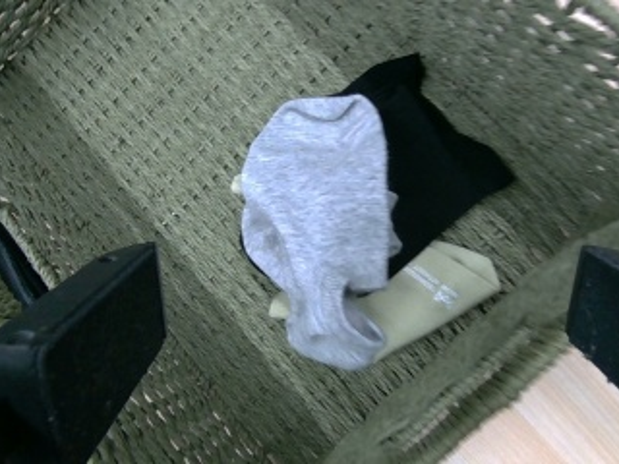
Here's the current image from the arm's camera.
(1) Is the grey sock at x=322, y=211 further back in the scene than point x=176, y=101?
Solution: No.
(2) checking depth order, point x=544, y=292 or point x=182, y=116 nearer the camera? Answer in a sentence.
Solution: Point x=544, y=292 is in front.
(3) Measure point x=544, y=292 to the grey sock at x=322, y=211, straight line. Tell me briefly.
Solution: approx 0.106 m
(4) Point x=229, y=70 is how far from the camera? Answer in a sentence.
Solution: I'd say 0.300 m.
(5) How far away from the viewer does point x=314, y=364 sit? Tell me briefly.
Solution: Somewhere near 0.265 m.
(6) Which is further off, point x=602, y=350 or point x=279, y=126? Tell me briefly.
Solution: Farther: point x=279, y=126
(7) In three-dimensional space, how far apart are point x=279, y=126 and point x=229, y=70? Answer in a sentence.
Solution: The distance is about 0.113 m.
